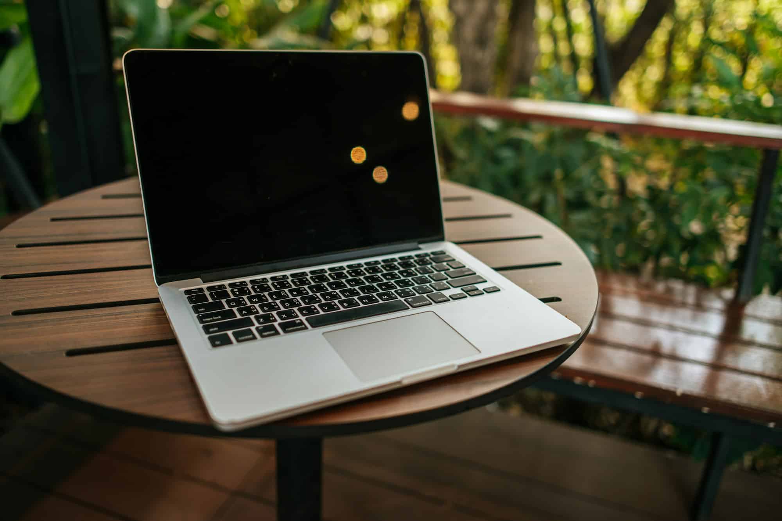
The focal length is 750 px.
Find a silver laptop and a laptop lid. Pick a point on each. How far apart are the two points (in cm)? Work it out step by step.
Silver laptop: at (310, 231), depth ≈ 72.4 cm
Laptop lid: at (280, 157), depth ≈ 71.7 cm
Offset in the image plane ≈ 7.6 cm
Depth offset = 72.4 − 71.7 = 0.7 cm
Straight-line distance = √(offset in the image plane² + depth offset²) = √(7.6² + 0.7²) = 7.6 cm
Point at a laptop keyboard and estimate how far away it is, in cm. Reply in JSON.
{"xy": [330, 295], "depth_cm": 66.2}
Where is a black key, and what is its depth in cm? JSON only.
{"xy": [356, 313], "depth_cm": 63.5}
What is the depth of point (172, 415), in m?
0.52
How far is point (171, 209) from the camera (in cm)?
66.4
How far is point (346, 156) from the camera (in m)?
0.75
